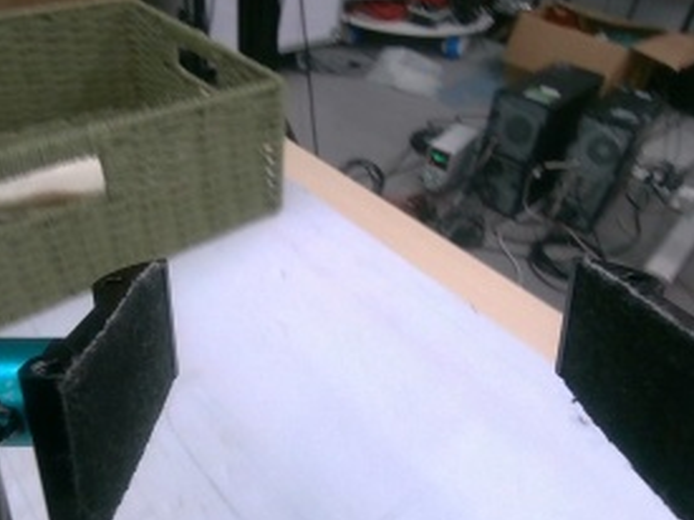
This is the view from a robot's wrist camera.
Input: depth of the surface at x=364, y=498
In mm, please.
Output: 294mm.
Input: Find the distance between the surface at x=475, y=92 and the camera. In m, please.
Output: 2.538m.
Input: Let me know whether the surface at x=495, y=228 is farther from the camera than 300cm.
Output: No.
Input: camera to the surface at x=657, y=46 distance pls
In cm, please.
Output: 224.5cm.
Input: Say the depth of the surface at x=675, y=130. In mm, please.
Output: 2409mm.
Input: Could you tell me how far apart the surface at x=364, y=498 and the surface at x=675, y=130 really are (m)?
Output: 2.607m.
